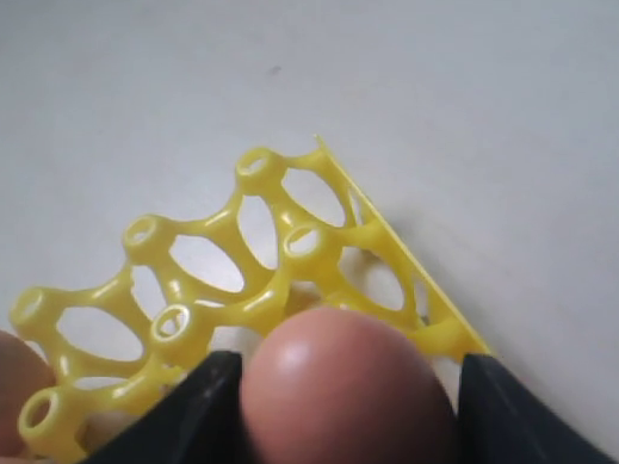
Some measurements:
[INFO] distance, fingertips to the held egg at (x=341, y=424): 24 mm
